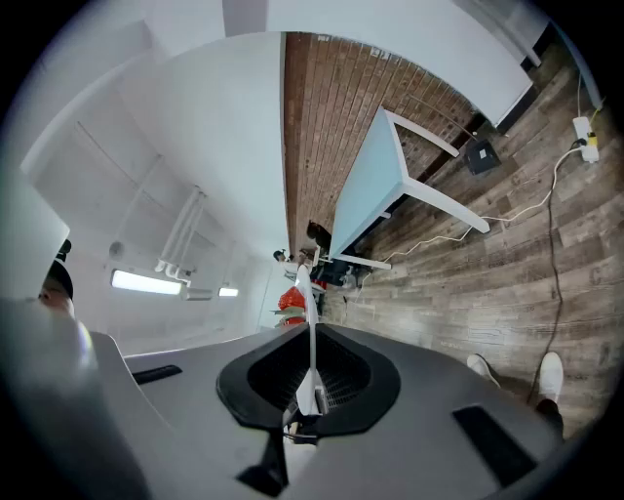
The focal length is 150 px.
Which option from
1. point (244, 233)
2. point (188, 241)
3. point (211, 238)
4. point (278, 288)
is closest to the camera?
point (188, 241)

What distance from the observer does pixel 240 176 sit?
1.51 metres

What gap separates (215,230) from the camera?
9.836ft

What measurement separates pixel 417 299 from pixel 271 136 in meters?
1.83

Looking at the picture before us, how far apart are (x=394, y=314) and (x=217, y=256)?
3.72 m

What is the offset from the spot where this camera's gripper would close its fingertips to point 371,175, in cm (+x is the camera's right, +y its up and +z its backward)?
(34.7, 47.9, -65.3)

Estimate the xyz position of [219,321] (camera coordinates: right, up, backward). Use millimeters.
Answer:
(-2875, -2237, -3863)

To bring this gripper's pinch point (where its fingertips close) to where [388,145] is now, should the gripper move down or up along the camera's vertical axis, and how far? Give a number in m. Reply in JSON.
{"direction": "up", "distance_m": 0.566}

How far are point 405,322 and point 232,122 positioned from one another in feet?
7.47

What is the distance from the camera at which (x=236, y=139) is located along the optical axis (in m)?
1.04

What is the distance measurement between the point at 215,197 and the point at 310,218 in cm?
157.1

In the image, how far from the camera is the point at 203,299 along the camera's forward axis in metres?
2.49

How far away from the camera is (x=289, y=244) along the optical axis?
348.3cm

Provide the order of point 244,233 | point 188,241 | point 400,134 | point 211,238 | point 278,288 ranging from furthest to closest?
1. point 278,288
2. point 244,233
3. point 211,238
4. point 188,241
5. point 400,134

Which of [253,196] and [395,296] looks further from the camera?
[253,196]

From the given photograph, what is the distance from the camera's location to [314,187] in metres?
1.71

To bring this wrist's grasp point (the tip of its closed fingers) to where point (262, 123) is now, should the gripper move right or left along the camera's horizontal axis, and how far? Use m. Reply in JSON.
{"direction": "left", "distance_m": 0.377}

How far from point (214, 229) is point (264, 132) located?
273.5cm

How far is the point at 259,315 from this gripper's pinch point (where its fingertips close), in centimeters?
525.3

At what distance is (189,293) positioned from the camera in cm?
205.0

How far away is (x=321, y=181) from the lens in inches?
62.63

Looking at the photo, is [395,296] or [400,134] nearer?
[400,134]

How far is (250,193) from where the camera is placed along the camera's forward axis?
5.975 ft

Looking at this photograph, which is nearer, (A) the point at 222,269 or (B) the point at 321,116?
(B) the point at 321,116

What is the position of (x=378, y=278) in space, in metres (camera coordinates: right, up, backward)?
(0.861, -0.381, -1.807)

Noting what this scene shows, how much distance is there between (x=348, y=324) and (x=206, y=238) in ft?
10.72

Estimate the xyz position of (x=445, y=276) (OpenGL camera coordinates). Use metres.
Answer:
(0.963, -0.198, -0.851)
